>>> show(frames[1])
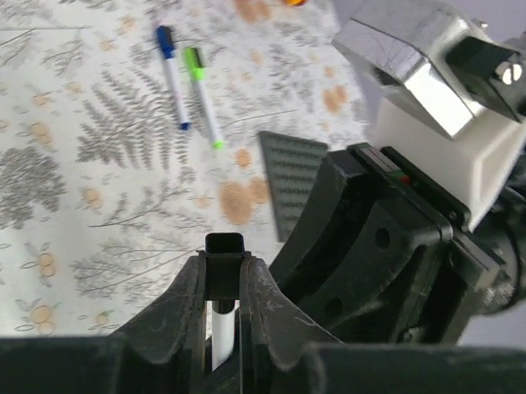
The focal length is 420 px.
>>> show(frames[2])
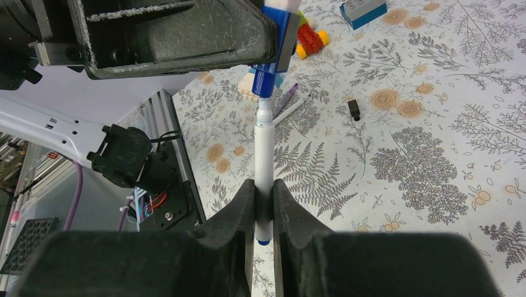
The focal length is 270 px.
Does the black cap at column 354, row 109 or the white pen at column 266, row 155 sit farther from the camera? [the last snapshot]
Looks like the black cap.
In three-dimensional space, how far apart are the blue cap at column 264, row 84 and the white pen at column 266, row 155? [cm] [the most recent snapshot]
Close to 3.2 cm.
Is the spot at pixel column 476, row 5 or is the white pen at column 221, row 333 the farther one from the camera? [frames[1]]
The more distant is the spot at pixel column 476, row 5.
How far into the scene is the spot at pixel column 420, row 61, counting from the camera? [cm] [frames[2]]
Roughly 40.0 cm from the viewpoint.
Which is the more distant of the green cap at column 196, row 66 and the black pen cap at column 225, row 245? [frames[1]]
The green cap sits farther back.
